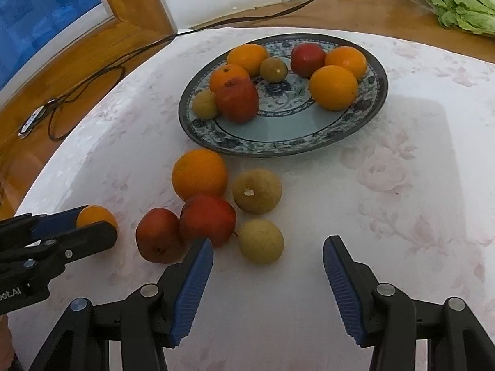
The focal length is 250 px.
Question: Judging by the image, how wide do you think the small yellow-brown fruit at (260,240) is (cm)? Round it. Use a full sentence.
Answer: A gripper closing on the small yellow-brown fruit at (260,240) needs an opening of about 2 centimeters.

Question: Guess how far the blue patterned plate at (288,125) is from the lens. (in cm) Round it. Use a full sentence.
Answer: Along the camera's viewing axis, the blue patterned plate at (288,125) is 18 centimeters out.

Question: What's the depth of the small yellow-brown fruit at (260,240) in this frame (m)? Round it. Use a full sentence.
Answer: From the viewpoint of this photo, the small yellow-brown fruit at (260,240) is 0.12 meters away.

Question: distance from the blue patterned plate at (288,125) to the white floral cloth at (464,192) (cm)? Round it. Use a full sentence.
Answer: The 3D distance between the blue patterned plate at (288,125) and the white floral cloth at (464,192) comes to 13 centimeters.

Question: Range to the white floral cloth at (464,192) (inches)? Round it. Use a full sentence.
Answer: The estimated depth of the white floral cloth at (464,192) from the camera is 5 inches.

